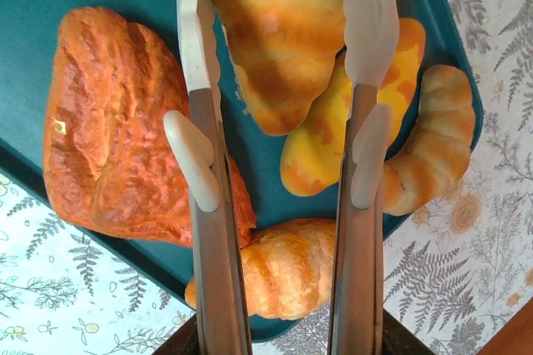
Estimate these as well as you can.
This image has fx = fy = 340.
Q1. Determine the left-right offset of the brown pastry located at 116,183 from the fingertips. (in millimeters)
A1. From here, 79 mm to the left.

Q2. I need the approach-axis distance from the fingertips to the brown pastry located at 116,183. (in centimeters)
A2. 7.4 cm more.

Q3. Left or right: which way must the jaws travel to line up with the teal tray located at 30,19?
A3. Pretty sure it's left.

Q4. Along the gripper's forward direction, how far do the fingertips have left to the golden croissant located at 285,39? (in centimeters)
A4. Close to 9.3 cm.

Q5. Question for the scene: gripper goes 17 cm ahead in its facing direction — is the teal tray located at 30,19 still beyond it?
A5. No

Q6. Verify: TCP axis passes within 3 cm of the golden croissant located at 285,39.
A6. No

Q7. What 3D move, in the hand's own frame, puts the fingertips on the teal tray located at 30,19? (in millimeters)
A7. Move 122 mm to the left, 80 mm up and 112 mm forward.

